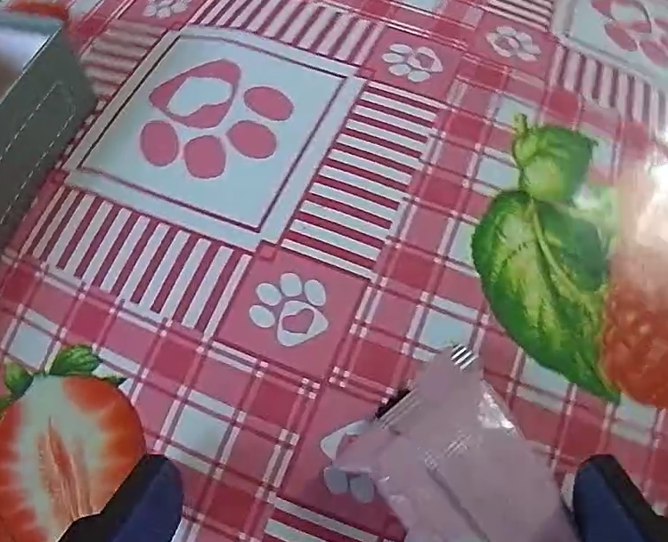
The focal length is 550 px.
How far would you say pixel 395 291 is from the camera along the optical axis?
0.133 metres

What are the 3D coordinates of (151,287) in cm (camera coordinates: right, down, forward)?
(-4.6, 0.4, 13.3)

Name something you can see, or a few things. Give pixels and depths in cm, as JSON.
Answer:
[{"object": "tablecloth", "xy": [301, 137], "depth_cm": 15.3}, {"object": "pink packet", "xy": [470, 511], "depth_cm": 9.8}]

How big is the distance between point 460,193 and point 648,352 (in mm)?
66

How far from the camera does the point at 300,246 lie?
0.452 feet

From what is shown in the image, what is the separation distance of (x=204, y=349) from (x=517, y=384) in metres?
0.075

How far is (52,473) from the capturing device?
0.372 ft

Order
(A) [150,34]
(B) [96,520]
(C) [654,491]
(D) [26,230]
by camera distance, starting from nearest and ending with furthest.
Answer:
(B) [96,520] < (C) [654,491] < (D) [26,230] < (A) [150,34]

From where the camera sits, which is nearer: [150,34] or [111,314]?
[111,314]

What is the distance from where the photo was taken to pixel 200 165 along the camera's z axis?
14.9 cm

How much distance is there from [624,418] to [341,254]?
82mm

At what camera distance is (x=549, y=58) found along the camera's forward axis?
0.560 feet

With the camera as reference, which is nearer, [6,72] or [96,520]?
[96,520]

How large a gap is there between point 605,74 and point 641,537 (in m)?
0.158

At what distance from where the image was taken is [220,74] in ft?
0.537

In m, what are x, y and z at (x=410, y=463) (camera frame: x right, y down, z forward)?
(0.015, 0.037, 0.102)

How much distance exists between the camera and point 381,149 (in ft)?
0.496

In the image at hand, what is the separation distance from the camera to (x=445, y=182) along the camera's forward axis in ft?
0.480
